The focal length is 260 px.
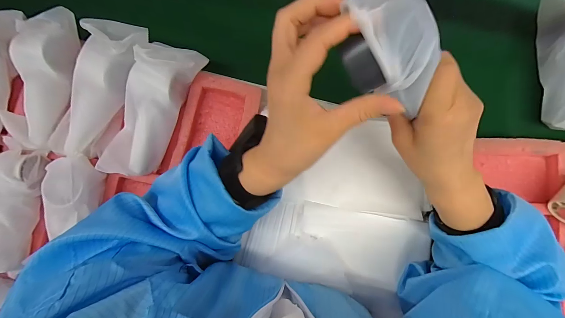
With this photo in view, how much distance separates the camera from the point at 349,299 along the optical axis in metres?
0.317

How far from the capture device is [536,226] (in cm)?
27.3

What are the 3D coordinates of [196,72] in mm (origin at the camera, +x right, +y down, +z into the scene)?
(-118, -119, 359)

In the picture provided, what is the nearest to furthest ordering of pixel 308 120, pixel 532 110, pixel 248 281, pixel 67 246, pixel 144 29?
1. pixel 308 120
2. pixel 67 246
3. pixel 248 281
4. pixel 144 29
5. pixel 532 110

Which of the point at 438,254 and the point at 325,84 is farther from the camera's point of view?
the point at 438,254

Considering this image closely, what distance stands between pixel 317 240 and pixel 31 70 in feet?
1.390

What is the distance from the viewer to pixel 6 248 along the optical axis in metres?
0.327

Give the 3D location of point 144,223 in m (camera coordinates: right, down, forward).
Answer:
(-0.146, 0.068, 0.277)

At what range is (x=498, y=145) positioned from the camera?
14.60 inches

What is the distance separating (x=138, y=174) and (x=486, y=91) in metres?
0.593

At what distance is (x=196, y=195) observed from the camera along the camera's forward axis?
278mm

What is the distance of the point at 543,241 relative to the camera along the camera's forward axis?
0.878 ft

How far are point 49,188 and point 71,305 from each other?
221 millimetres

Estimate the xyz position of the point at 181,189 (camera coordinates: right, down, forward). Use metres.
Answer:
(-0.108, 0.032, 0.278)

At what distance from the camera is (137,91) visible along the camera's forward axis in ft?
1.095

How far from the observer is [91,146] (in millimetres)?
359

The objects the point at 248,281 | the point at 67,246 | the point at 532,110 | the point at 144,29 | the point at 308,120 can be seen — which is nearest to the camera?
the point at 308,120

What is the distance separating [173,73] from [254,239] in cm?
25.0

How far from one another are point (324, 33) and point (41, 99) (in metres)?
0.375

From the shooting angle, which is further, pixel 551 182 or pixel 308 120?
pixel 551 182

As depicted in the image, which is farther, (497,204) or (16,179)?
(16,179)

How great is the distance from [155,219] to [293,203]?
6.87 inches

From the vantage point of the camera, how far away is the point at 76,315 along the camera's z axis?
0.568ft
